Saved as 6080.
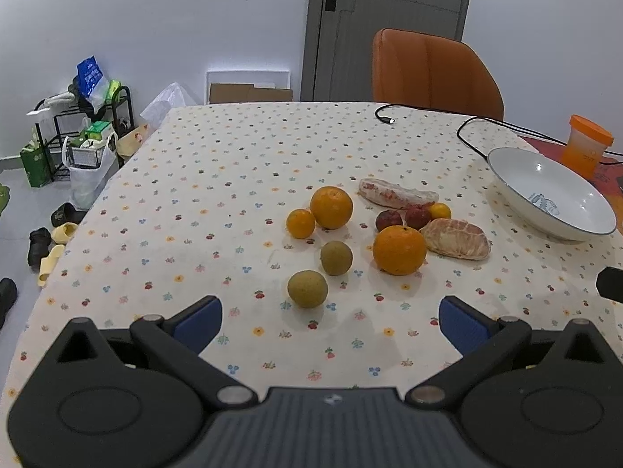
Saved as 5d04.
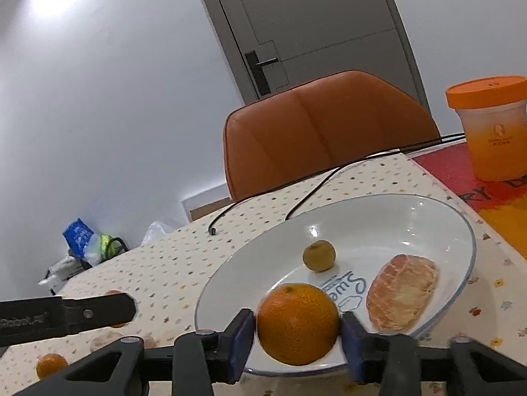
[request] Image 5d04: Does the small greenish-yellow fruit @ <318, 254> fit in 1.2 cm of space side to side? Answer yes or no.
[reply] no
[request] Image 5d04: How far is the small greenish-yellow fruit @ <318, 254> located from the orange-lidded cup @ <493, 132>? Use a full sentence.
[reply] Measured point to point, the small greenish-yellow fruit @ <318, 254> and the orange-lidded cup @ <493, 132> are 23.0 cm apart.
